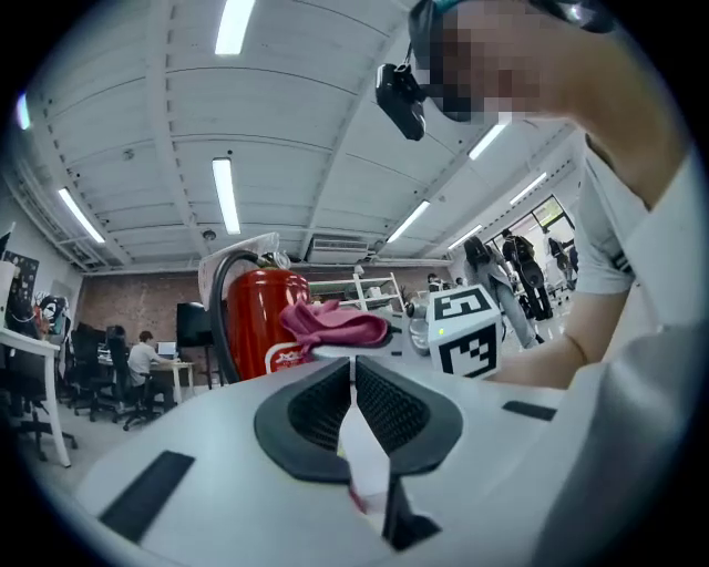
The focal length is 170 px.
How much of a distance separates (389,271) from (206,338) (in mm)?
4632

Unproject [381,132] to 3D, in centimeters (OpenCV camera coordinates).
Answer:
(38.1, -194.2, 173.5)

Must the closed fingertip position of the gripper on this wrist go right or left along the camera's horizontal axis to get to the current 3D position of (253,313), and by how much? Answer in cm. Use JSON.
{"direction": "left", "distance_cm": 13.2}

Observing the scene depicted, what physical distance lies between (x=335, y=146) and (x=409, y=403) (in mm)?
2503

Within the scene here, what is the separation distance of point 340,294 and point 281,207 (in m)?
2.253

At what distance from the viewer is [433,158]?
7.247 feet

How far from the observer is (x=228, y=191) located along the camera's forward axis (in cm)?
157.5

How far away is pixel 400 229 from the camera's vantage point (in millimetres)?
3277

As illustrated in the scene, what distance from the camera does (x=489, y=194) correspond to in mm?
3193

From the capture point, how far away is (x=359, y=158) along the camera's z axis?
2071 millimetres

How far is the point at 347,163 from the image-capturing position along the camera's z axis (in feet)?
6.892

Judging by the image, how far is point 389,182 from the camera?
256.8 centimetres

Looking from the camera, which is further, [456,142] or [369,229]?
[369,229]

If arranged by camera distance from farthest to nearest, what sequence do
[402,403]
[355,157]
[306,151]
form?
[355,157]
[306,151]
[402,403]

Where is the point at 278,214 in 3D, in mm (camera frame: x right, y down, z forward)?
(-1290, -1170, 2674)

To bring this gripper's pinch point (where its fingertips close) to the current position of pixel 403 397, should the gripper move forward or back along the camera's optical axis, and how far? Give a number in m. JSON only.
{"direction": "back", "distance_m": 0.036}

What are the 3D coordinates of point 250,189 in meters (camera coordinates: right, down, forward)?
(-1.488, -1.340, 2.054)

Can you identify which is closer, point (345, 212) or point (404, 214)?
point (345, 212)

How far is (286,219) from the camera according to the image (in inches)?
112.29

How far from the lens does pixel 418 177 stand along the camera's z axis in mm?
2560

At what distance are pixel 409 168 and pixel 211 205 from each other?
10.594ft

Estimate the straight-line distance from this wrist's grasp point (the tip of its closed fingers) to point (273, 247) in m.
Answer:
0.258

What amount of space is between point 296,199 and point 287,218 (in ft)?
1.511

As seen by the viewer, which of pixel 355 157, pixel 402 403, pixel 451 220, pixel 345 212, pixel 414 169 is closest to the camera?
pixel 402 403

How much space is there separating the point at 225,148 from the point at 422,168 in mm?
2895

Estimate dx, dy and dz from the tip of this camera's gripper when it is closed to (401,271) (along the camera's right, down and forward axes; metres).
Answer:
(1.547, -0.342, 5.044)

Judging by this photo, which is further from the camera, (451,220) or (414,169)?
(451,220)
